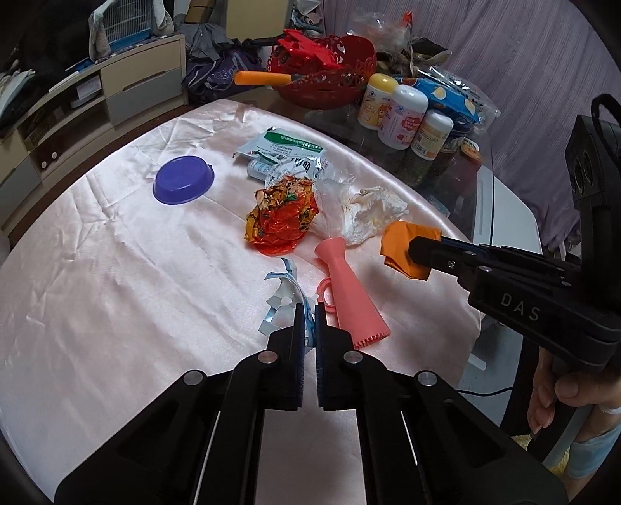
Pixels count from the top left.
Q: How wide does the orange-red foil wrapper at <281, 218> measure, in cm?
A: The orange-red foil wrapper at <281, 218> measures 5 cm across.
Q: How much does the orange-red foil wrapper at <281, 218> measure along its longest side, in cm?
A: From one end to the other, the orange-red foil wrapper at <281, 218> is roughly 7 cm.
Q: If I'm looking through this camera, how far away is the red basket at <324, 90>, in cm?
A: The z-distance from the camera to the red basket at <324, 90> is 32 cm.
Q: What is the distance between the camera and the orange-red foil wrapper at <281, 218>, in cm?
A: From where the picture was taken, the orange-red foil wrapper at <281, 218> is about 19 cm away.
